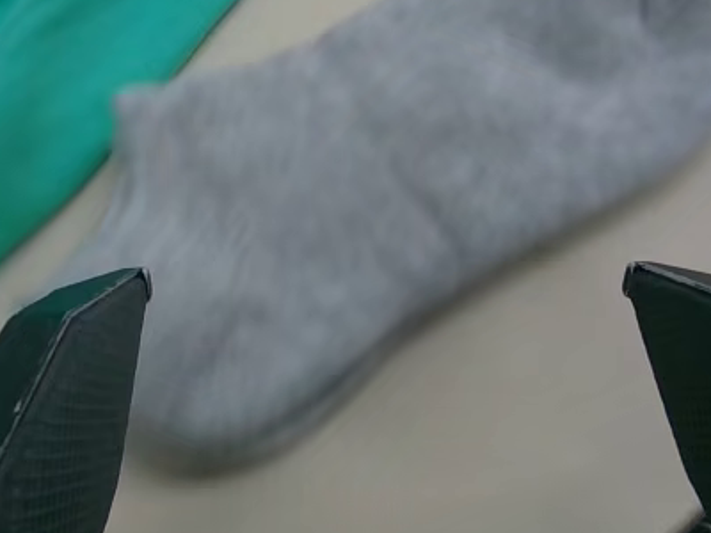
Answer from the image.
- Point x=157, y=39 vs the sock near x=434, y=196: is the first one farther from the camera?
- Yes.
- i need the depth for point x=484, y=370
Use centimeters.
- Maybe 14.2cm.
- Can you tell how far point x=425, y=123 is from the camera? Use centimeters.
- Its depth is about 16.5cm.
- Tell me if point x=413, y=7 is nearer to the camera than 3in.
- No.
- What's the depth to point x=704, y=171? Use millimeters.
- Roughly 156mm.
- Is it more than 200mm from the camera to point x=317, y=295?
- No.
